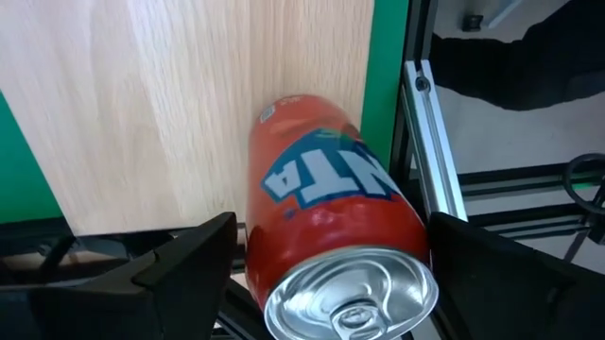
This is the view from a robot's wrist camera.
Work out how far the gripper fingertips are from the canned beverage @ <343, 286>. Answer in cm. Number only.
2.4
